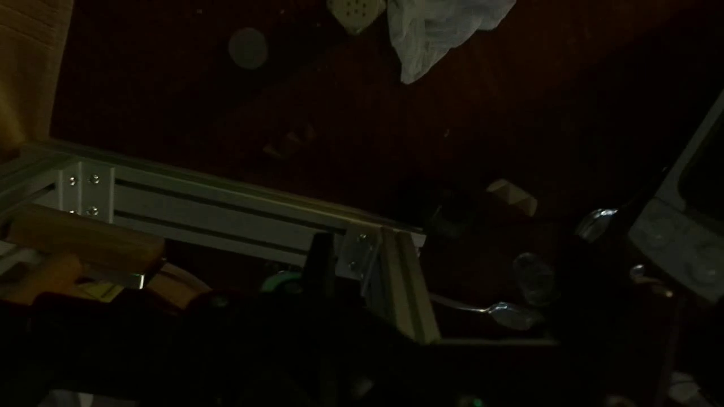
Which of the spoon at pixel x=512, y=316 and point x=259, y=193 is at the greater distance from the camera?

the spoon at pixel x=512, y=316

Which of point x=332, y=81 and point x=523, y=225 is at the greater distance from the camera?

point x=523, y=225

Which of point x=228, y=118 and point x=121, y=250 is at the greater distance from the camera?

point x=228, y=118

Work out how far point x=199, y=109 is from the camera's viewpoint.

approx. 487 millimetres

Camera distance of point x=379, y=259?

approx. 481 millimetres

